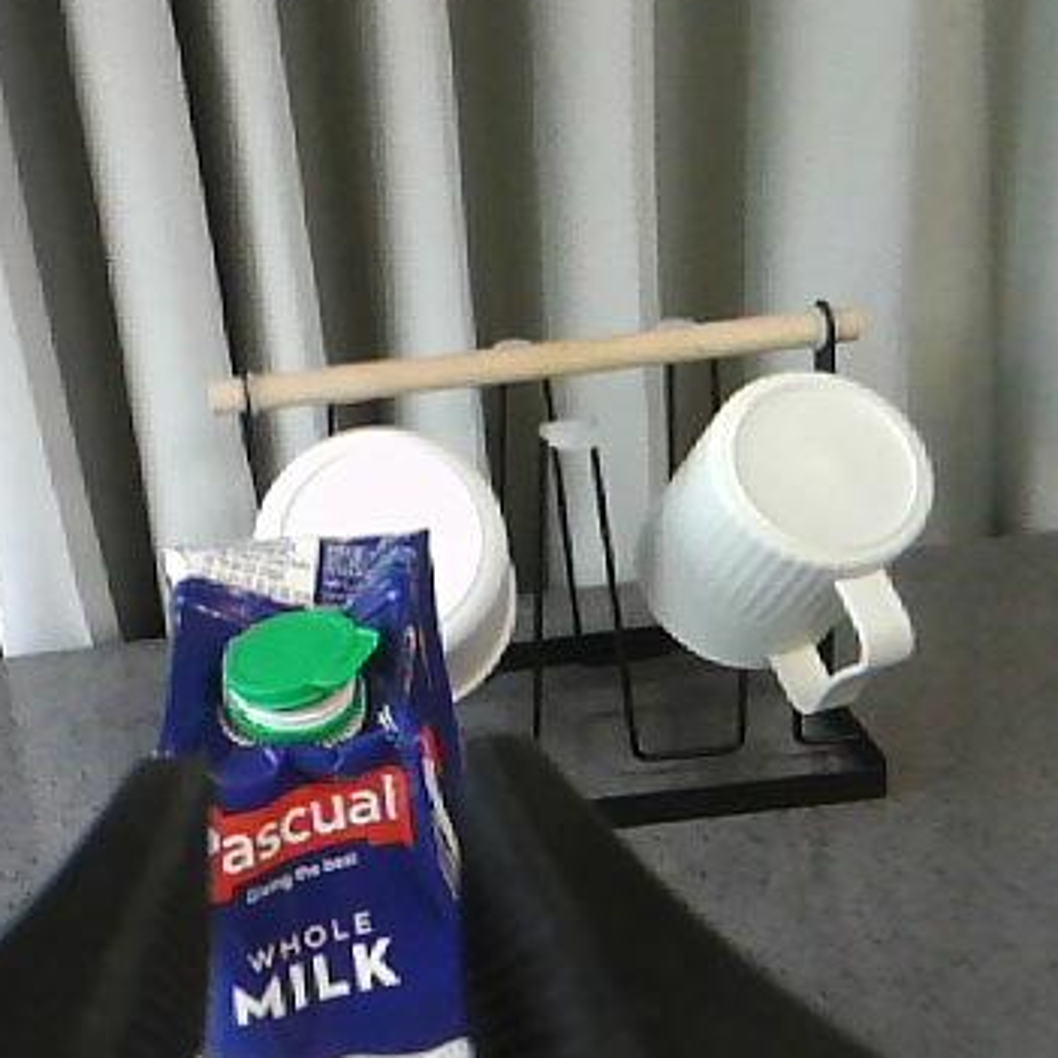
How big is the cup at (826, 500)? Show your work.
Physical span ≈ 11.2 cm
Opposite edges: (734, 664), (884, 399)
Span in pixels = √((884 - 734)² + (664 - 399)²) = 305 px
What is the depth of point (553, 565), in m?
0.703
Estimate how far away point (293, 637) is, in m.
0.313
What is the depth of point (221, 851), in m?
0.294
